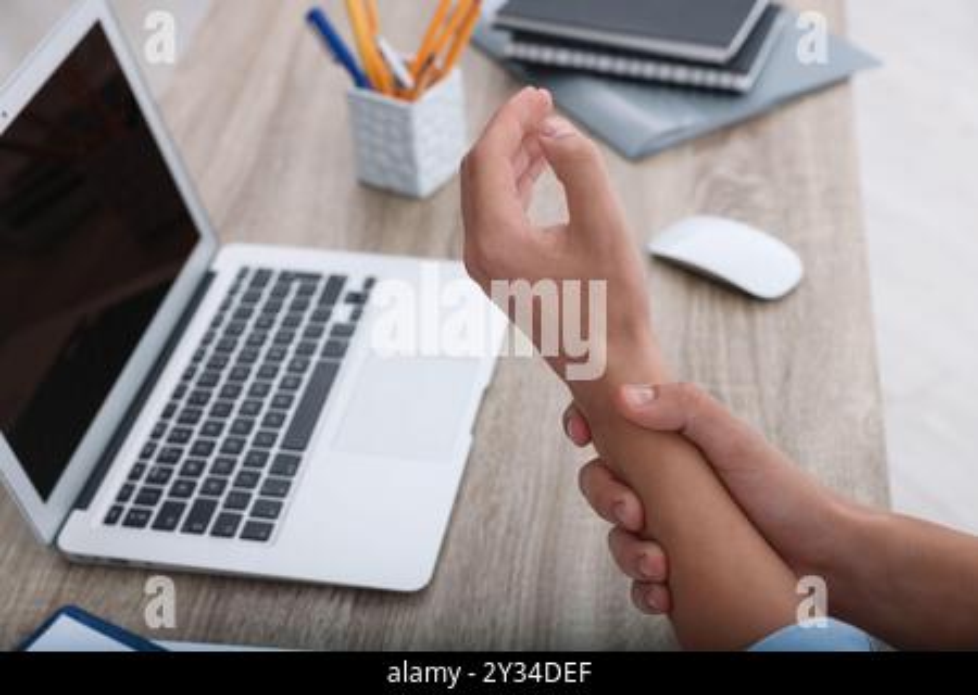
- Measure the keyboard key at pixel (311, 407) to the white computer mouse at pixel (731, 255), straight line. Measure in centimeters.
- 31.9 cm
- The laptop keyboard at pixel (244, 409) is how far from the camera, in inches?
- 44.3 in
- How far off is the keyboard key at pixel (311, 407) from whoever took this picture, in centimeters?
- 112.7 cm
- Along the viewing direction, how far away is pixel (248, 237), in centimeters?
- 128.7 cm
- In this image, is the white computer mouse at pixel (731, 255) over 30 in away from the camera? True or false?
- True
